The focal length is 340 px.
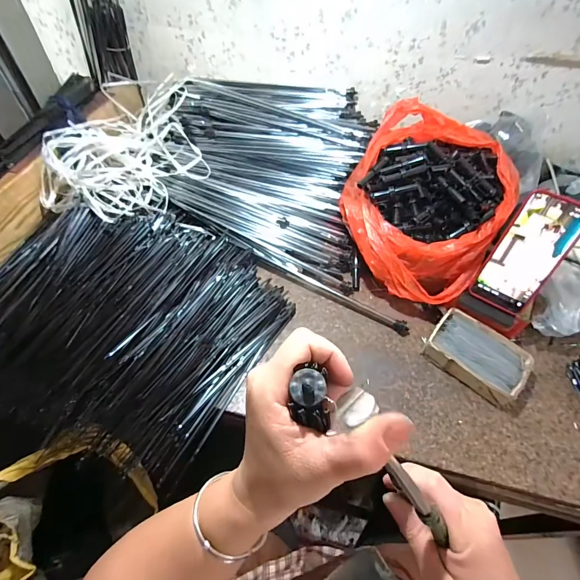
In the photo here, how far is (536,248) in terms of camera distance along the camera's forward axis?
1.512ft

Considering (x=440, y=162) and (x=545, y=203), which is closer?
(x=545, y=203)

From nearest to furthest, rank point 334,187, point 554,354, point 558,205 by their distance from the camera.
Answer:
point 558,205 → point 554,354 → point 334,187

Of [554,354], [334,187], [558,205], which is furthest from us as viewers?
[334,187]

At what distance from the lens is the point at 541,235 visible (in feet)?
1.490

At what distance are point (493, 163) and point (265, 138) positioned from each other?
1.373 ft

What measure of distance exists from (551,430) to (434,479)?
346mm

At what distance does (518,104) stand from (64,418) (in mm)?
953

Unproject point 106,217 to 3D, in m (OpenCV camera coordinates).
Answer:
(-0.287, -0.114, 0.527)

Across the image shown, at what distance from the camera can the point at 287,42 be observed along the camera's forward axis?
0.680 metres

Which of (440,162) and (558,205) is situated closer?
(558,205)

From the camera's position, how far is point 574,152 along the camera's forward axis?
71.0 centimetres

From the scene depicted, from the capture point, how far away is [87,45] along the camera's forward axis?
680mm

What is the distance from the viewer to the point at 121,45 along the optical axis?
703mm

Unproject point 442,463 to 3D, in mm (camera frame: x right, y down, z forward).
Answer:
(194, 220, 427)

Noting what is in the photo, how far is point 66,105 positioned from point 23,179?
6.81 inches

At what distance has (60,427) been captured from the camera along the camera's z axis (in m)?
0.432

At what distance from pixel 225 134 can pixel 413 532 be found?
2.304 ft

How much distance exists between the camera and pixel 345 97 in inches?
28.61

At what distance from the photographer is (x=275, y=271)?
1.946 ft

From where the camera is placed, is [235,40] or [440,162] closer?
[440,162]

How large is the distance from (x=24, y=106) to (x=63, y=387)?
52.4 cm

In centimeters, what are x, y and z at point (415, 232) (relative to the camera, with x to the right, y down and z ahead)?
(19.7, -8.9, 52.7)
